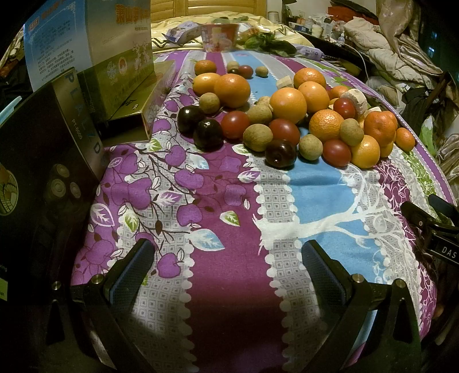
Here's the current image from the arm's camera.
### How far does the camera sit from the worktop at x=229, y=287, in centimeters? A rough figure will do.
8 cm

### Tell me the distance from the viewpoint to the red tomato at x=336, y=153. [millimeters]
139 mm

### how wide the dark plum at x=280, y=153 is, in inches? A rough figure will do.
1 in

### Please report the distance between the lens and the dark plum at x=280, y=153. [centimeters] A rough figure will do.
13 cm

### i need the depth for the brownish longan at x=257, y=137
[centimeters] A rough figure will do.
14 cm

